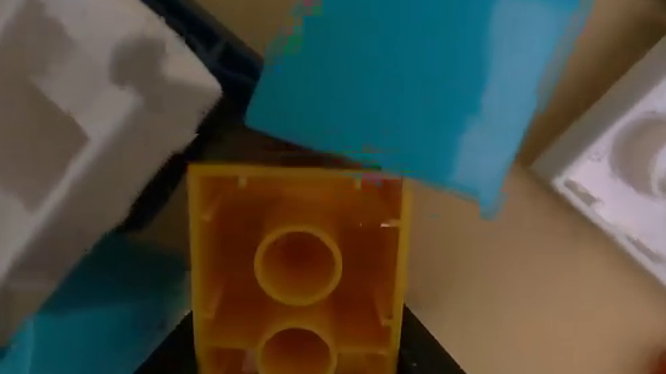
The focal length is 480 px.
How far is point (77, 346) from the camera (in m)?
0.079
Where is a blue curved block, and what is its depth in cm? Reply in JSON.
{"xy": [423, 68], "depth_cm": 5.8}
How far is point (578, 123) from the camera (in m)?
0.086
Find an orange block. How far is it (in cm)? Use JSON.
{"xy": [301, 250], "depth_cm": 7.9}
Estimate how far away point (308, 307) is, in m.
0.076
